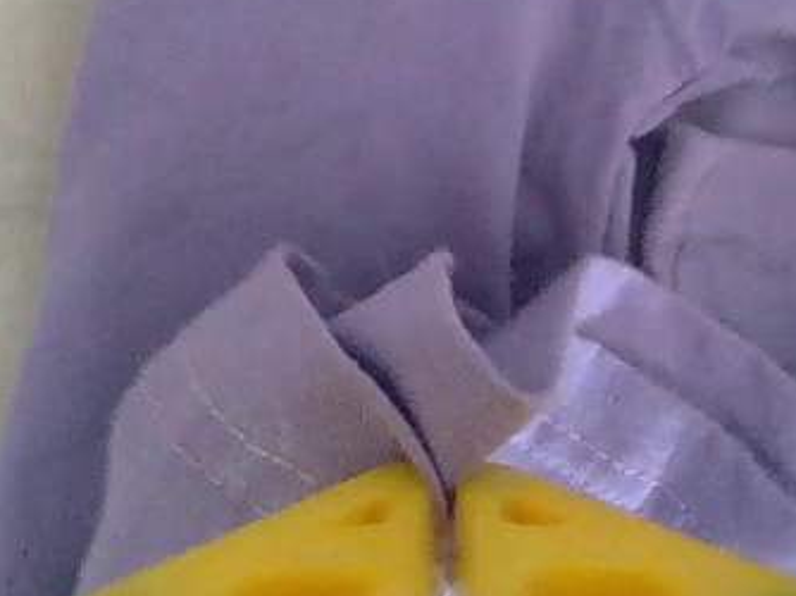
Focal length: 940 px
end-effector offset to the purple cloth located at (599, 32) (cm)	2.8 to the right, 1.9 up, 9.4 forward
